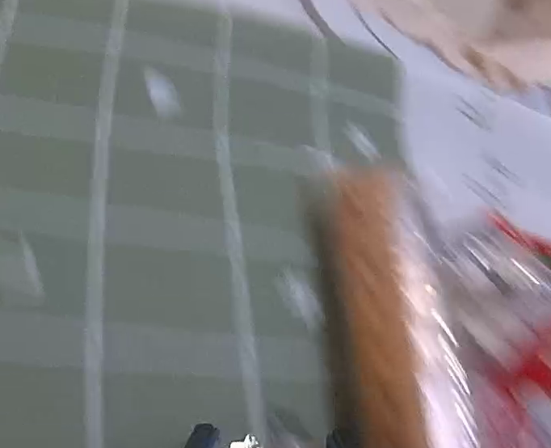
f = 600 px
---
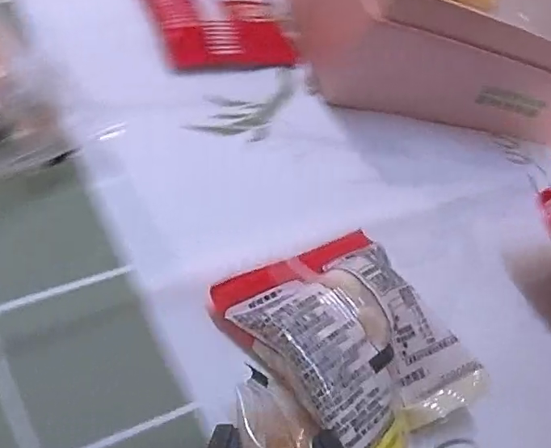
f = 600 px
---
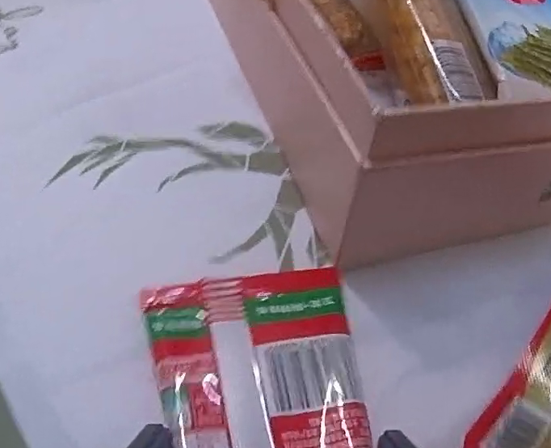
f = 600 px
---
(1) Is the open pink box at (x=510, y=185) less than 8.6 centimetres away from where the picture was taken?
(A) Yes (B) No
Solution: (B) No
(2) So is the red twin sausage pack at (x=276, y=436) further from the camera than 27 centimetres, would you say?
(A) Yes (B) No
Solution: (B) No
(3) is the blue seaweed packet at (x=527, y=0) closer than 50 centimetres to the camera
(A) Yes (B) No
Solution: (A) Yes
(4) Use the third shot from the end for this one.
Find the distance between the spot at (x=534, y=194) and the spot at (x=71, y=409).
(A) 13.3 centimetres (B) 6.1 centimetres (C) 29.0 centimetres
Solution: (C) 29.0 centimetres
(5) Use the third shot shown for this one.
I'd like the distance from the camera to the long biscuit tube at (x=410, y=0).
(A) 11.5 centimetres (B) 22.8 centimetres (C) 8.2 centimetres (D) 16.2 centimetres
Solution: (B) 22.8 centimetres
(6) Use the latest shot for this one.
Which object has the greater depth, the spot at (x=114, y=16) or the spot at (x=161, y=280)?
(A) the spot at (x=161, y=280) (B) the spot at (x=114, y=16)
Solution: (B) the spot at (x=114, y=16)
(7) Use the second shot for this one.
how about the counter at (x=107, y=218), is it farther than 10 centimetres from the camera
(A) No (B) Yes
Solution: (B) Yes
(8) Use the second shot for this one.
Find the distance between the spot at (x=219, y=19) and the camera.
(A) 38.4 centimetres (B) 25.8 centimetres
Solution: (B) 25.8 centimetres
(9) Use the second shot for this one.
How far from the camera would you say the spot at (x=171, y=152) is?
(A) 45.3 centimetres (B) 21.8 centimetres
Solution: (B) 21.8 centimetres
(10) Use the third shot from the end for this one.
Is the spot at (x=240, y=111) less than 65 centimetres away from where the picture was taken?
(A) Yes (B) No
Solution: (A) Yes
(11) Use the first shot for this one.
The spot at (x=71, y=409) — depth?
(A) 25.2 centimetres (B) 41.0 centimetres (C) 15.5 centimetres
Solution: (C) 15.5 centimetres
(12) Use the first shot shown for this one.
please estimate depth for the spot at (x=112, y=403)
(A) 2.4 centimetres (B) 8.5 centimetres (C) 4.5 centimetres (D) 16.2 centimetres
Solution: (D) 16.2 centimetres
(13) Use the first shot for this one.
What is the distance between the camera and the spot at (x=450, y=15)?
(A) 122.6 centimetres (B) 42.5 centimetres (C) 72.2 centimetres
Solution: (B) 42.5 centimetres
